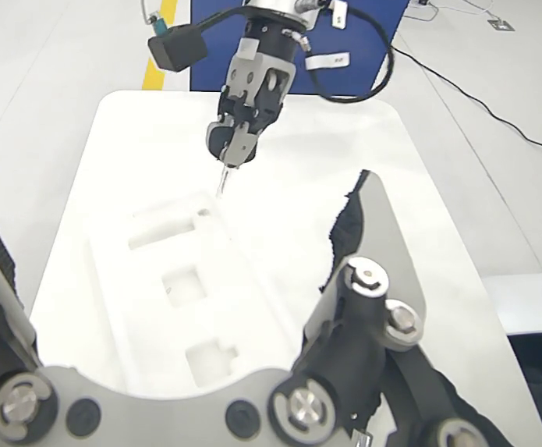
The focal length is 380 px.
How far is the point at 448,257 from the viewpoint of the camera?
61.7 centimetres

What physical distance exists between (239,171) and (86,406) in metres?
0.593

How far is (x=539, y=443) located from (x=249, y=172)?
47.5cm

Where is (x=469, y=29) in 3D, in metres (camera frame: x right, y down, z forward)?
(1.175, -1.143, 2.352)

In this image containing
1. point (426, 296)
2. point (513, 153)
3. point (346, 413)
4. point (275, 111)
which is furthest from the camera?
point (513, 153)

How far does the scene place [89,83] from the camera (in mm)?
1572

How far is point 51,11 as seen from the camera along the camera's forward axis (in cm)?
188.7

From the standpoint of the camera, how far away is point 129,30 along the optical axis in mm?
1867

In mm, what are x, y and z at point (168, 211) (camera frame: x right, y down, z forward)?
(-144, -14, 533)

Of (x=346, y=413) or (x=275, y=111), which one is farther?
(x=275, y=111)

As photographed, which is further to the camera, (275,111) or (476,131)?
(476,131)

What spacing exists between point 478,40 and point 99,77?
2.133m

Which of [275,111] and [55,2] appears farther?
[55,2]

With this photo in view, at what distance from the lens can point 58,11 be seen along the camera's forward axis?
6.220 feet

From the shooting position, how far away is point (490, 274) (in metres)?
1.388

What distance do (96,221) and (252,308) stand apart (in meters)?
0.244

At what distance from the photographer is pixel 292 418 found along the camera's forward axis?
0.067 m

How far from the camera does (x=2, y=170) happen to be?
48.52 inches

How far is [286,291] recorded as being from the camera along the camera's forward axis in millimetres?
537

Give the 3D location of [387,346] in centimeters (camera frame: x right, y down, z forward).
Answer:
(2.4, 2.6, 9.3)

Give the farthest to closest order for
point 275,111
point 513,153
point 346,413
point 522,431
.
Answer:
point 513,153 → point 522,431 → point 275,111 → point 346,413

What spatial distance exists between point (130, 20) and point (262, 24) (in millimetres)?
2025

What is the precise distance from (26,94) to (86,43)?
49.8 cm
